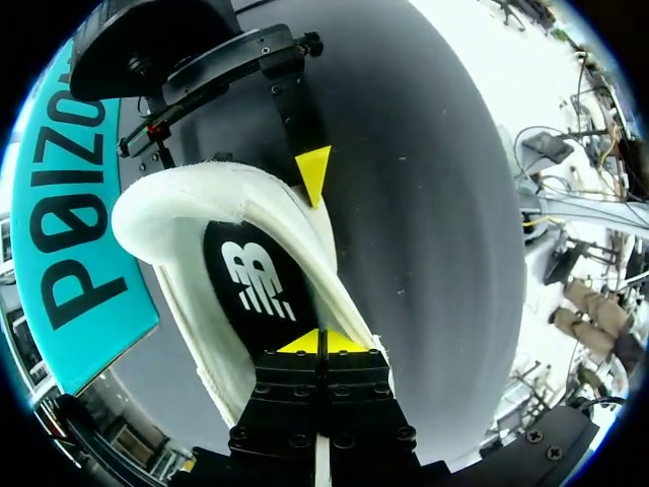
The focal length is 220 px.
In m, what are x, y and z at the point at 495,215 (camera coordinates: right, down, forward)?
(0.155, -0.031, 0.148)

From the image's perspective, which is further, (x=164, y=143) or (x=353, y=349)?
(x=164, y=143)

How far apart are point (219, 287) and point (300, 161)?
0.090 m

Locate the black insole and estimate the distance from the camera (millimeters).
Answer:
[260, 285], 124 millimeters

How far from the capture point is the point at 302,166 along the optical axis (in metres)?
0.108

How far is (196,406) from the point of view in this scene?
0.207m

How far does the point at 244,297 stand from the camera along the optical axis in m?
0.126

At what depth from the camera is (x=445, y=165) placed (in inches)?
5.62

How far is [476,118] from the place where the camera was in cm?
13.2

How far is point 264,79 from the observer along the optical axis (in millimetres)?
133

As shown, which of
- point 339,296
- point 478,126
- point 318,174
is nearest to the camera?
point 339,296

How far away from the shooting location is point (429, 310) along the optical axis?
0.541 feet

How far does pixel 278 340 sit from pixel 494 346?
24.0cm

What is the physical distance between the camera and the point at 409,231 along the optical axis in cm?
15.3

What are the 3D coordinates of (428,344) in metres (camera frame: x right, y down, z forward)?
(0.098, 0.090, 0.171)

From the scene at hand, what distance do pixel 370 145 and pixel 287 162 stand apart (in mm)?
63

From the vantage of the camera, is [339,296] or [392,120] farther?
[392,120]
